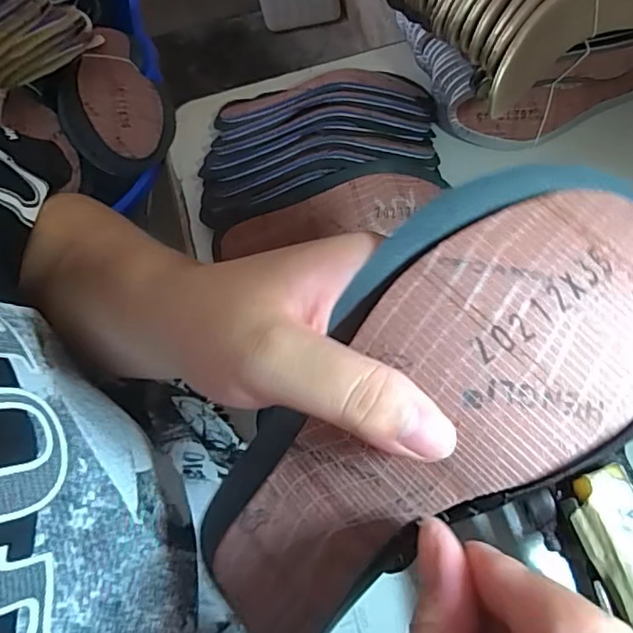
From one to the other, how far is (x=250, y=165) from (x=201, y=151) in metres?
0.080

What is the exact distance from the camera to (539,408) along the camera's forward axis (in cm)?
15.6

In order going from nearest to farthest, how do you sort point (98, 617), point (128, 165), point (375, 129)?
point (98, 617) < point (375, 129) < point (128, 165)

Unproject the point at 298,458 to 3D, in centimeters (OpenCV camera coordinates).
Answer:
(-0.5, 4.9, 20.0)

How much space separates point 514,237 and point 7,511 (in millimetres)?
196

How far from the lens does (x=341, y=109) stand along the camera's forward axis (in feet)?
1.628

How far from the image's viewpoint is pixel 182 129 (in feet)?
1.903

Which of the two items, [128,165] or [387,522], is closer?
[387,522]

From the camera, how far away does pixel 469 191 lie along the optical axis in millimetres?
170

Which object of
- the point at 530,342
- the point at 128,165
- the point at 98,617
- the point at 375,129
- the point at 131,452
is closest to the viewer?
the point at 530,342

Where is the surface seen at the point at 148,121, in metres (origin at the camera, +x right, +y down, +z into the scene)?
(-0.180, -0.214, 0.565)

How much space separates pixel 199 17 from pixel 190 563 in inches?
76.18

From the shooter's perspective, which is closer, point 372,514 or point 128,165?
point 372,514

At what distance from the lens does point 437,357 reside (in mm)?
162

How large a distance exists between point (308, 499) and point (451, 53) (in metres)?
0.456

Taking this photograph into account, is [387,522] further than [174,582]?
No

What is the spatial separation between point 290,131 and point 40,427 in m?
0.378

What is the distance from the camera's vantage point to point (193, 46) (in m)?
1.806

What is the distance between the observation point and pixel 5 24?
47.8 centimetres

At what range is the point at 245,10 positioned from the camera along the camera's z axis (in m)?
1.726

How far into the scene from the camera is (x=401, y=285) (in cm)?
16.6

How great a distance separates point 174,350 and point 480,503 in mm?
113

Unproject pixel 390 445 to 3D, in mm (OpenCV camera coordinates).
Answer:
(22, 36, 159)
